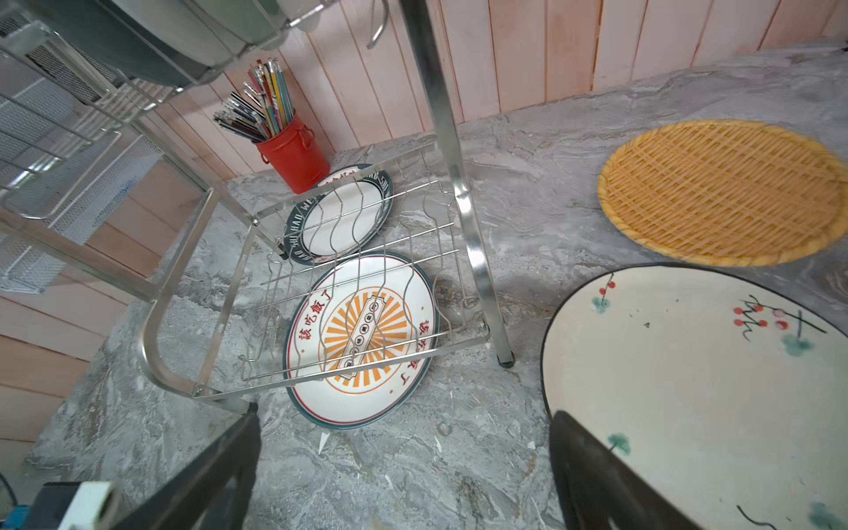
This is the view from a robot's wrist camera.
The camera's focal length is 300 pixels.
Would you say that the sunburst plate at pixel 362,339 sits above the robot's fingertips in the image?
yes
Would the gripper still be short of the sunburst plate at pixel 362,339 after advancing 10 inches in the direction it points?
no
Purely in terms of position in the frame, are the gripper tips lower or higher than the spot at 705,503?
higher
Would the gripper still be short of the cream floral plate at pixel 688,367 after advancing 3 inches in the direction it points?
yes
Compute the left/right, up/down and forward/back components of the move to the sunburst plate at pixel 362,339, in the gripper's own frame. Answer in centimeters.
left by 4.6 centimeters / down by 15.4 centimeters / forward by 21.9 centimeters
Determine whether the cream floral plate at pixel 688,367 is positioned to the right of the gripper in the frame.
yes
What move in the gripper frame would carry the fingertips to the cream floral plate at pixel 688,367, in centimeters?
right by 22.4 centimeters / down by 8.6 centimeters / forward by 10.7 centimeters
